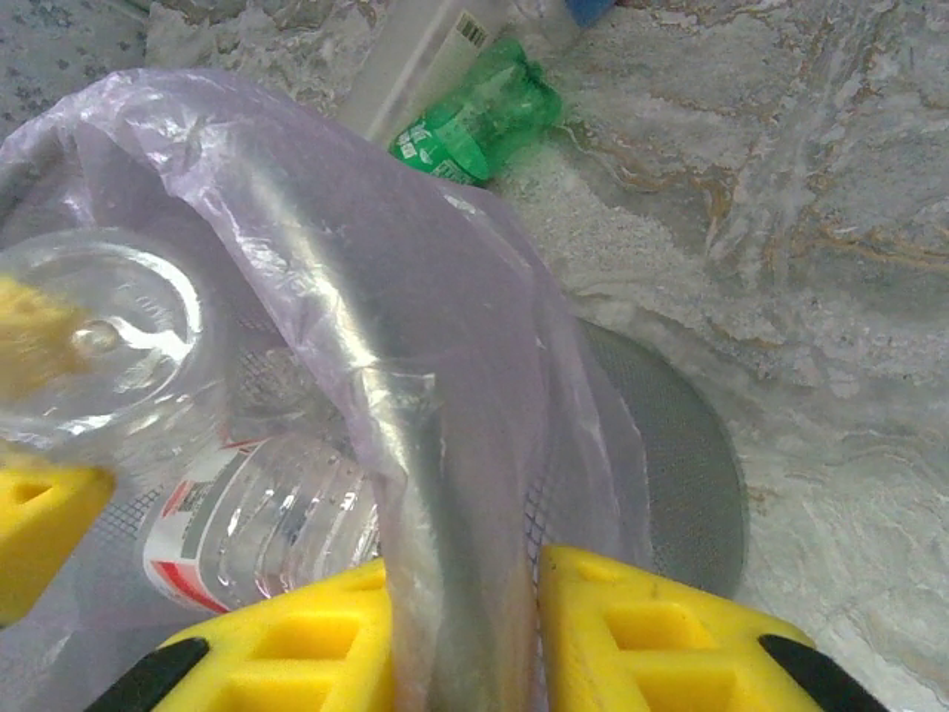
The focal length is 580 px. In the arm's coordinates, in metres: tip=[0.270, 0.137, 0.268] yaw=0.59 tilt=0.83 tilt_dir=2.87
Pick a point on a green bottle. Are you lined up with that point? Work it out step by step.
Green bottle: pixel (501, 107)
Spot straight below the gripper: (765, 482)
Error right in the picture ≈ -0.119 m
Error up in the picture ≈ 0.227 m
Picture right, in the arm's axes = (cos(yaw), sin(yaw)) = (cos(0.59), sin(0.59)) = (0.831, 0.556)
Picture up, in the arm's axes = (-sin(yaw), cos(yaw)) = (-0.556, 0.831)
Move = error right × picture right + error up × picture up = -0.119 × (0.831, 0.556) + 0.227 × (-0.556, 0.831) = (-0.225, 0.122) m
New position = tip + move = (0.270, 0.137) + (-0.225, 0.122) = (0.045, 0.259) m
Length of the move = √((-0.225)² + 0.122²) = 0.256 m
Lined up (within 0.02 m)? 0.256 ≥ 0.02, so no
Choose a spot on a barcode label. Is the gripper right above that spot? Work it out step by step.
Barcode label: pixel (469, 28)
Spot straight below the gripper: (765, 482)
Error right in the picture ≈ -0.147 m
Error up in the picture ≈ 0.298 m
Picture right, in the arm's axes = (cos(yaw), sin(yaw)) = (cos(0.59), sin(0.59)) = (0.831, 0.556)
Picture up, in the arm's axes = (-sin(yaw), cos(yaw)) = (-0.556, 0.831)
Move = error right × picture right + error up × picture up = -0.147 × (0.831, 0.556) + 0.298 × (-0.556, 0.831) = (-0.288, 0.166) m
New position = tip + move = (0.270, 0.137) + (-0.288, 0.166) = (-0.018, 0.303) m
Length of the move = √((-0.288)² + 0.166²) = 0.332 m
Lined up (within 0.02 m)? 0.332 ≥ 0.02, so no
